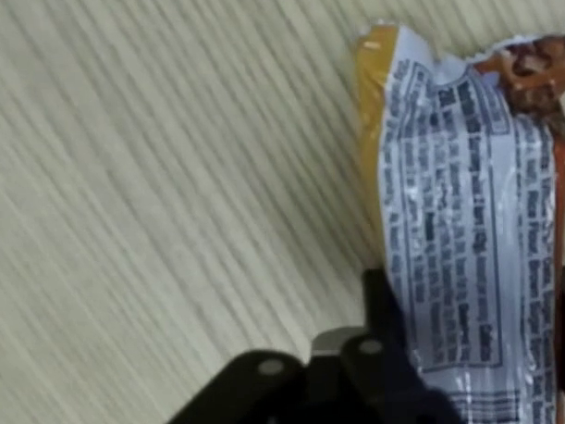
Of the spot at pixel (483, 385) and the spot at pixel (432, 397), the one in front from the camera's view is the spot at pixel (432, 397).
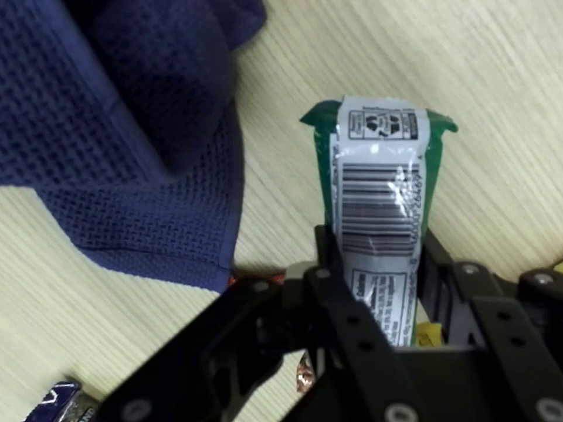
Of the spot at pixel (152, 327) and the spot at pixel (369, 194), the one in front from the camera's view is the spot at pixel (369, 194).
